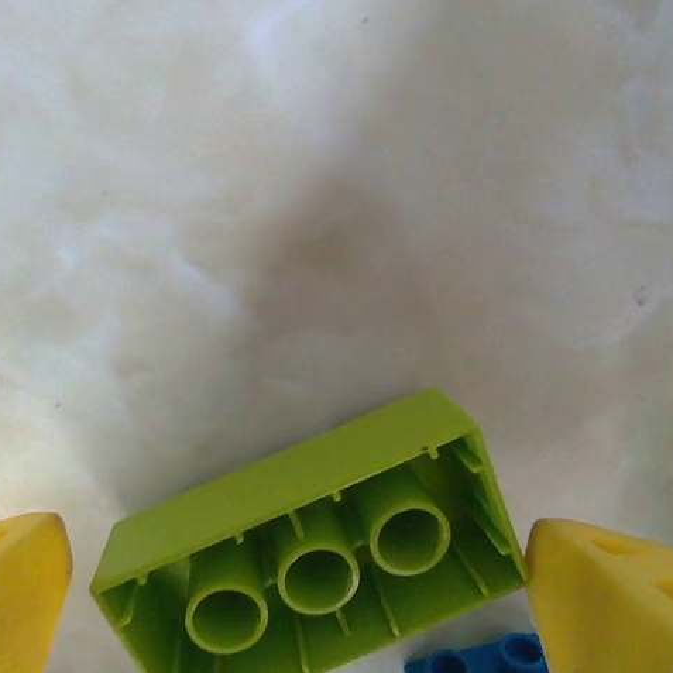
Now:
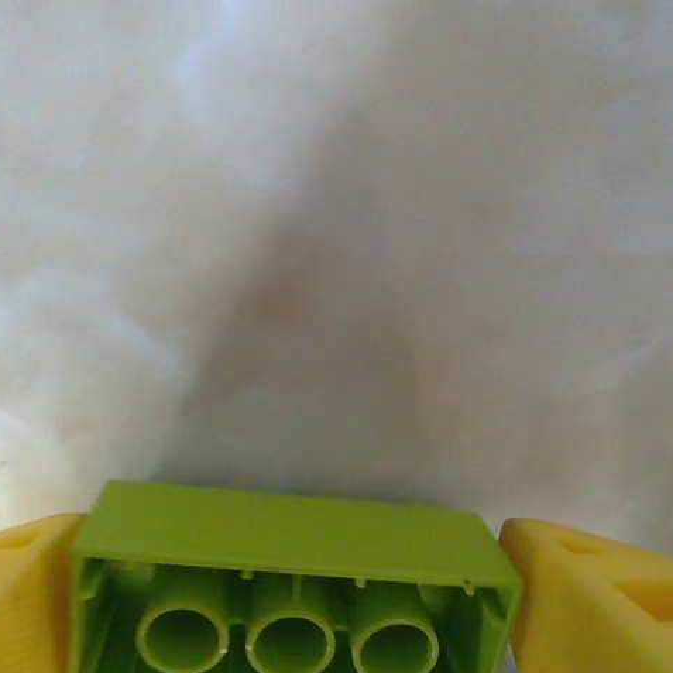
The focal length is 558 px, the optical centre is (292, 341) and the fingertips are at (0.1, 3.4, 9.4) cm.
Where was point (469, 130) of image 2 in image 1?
[499, 101]
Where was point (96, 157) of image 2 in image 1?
[171, 109]
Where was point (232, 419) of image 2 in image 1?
[278, 364]
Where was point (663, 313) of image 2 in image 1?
[664, 276]
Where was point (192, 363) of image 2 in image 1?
[244, 308]
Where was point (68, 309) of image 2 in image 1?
[133, 252]
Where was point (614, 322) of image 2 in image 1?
[620, 282]
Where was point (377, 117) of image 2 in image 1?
[421, 84]
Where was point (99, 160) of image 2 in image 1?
[173, 112]
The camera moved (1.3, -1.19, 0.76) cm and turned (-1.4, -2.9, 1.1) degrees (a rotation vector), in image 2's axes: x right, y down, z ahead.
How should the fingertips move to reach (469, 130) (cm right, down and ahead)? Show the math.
Same point in image 1: (499, 101)
Lens distortion: small
Without the rotation = (499, 101) rotated by (1.4, 2.9, -1.1) degrees = (529, 75)
Parallax in x = 529 - 469 = 60 px
Pixels from centre = 529 - 292 = 237 px
Depth = (focal length * move right - pixels from centre * move ahead) / parallax = (558 * 1.3 - 237 * 0.76) / 60 = (725.4 - 180.12) / 60 = 545.28 / 60 = 9.1 cm
Right of the camera = (x - centre x) * depth / focal length = (469 - 292) * 9.1 / 558 = 2.9 cm
Down from the camera = (y - centre y) * depth / focal length = (130 - 341) * 9.1 / 558 = -3.4 cm
From the fingertips = (right, down, depth) - fingertips = (2.9, -3.4, 9.1) - (0.1, 3.4, 9.4) = (2.8, -6.8, -0.3) cm
Between the fingers? no
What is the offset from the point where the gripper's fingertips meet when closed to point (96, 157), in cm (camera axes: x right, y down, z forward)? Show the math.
Same point in image 1: (171, 109)
Lens distortion: small
Without the rotation = (171, 109) rotated by (1.4, 2.9, -1.1) degrees = (195, 97)
Parallax in x = 195 - 96 = 99 px
Pixels from centre = 195 - 292 = -97 px
Depth = (focal length * move right - pixels from centre * move ahead) / parallax = (558 * 1.3 - (-97) * 0.76) / 99 = (725.4 - (-73.72)) / 99 = 799.12 / 99 = 8.1 cm
Right of the camera = (x - centre x) * depth / focal length = (96 - 292) * 8.1 / 558 = -2.8 cm
Down from the camera = (y - centre y) * depth / focal length = (157 - 341) * 8.1 / 558 = -2.7 cm
From the fingertips = (right, down, depth) - fingertips = (-2.8, -2.7, 8.1) - (0.1, 3.4, 9.4) = (-2.9, -6.1, -1.3) cm
Between the fingers? no
